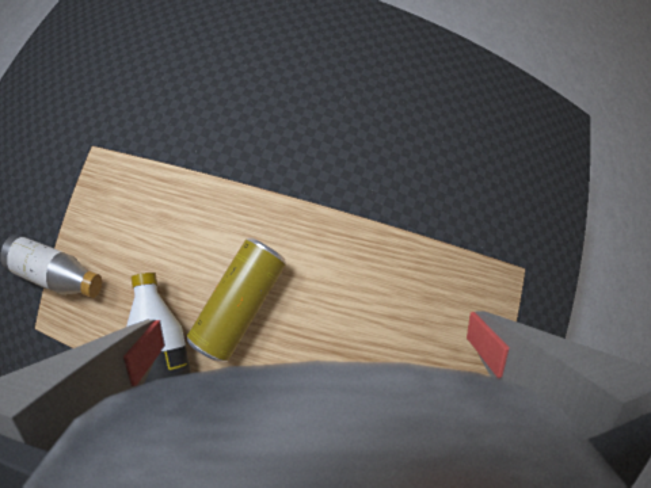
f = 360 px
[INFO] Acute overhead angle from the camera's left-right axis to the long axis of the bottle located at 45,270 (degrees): 14°
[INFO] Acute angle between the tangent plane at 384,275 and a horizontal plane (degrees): 0°
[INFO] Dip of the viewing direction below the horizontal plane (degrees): 78°
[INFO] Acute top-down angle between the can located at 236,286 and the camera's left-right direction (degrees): 60°
